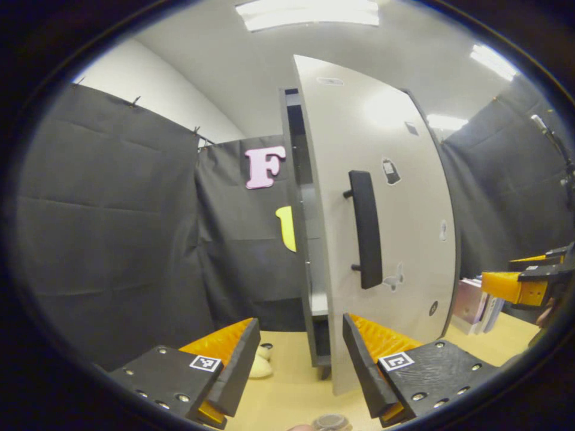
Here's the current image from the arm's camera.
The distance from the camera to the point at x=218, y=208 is 104.7 cm.
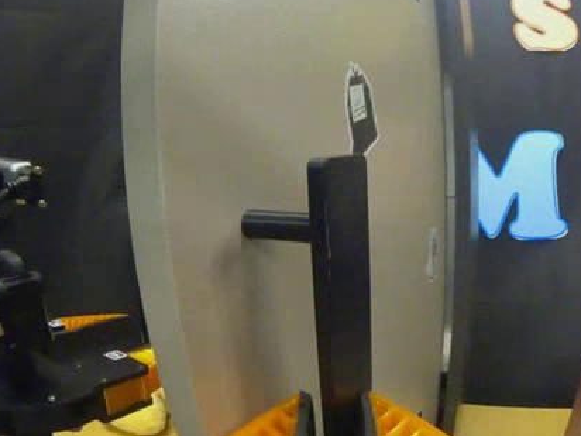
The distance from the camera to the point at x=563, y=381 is 88.9 cm.
